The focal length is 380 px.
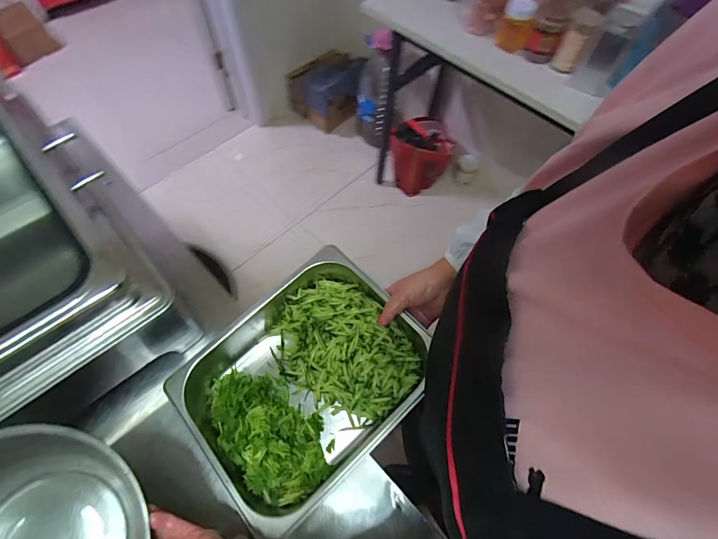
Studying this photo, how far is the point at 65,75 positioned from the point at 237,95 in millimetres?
806

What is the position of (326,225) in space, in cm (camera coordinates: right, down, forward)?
(-14.1, -19.0, 164.0)

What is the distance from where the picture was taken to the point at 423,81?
1543mm

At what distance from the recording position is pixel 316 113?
6.153ft

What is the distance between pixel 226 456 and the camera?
497 mm

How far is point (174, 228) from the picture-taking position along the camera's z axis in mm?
1486

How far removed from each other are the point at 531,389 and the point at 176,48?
207.3 centimetres

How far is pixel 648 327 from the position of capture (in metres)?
0.171

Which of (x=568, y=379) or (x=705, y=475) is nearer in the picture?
(x=705, y=475)

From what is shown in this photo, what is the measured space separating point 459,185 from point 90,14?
6.960 ft

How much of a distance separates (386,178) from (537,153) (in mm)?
675

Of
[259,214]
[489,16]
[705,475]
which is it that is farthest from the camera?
[259,214]

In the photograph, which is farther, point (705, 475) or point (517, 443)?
point (517, 443)

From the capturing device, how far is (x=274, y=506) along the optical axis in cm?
47.3

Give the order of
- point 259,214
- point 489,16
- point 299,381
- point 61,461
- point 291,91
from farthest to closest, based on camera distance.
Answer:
point 291,91 > point 259,214 > point 489,16 > point 299,381 > point 61,461

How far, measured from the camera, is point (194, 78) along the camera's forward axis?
5.692 ft

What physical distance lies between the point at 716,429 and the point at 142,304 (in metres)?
0.556

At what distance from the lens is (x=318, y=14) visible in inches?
58.90

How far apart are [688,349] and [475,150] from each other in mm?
1722

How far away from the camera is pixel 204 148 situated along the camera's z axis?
76.66 inches

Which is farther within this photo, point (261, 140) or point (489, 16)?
point (261, 140)

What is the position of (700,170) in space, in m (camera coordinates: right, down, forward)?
(0.162, -0.047, 0.180)

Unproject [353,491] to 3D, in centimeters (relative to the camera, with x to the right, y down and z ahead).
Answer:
(-0.8, 32.7, 55.9)
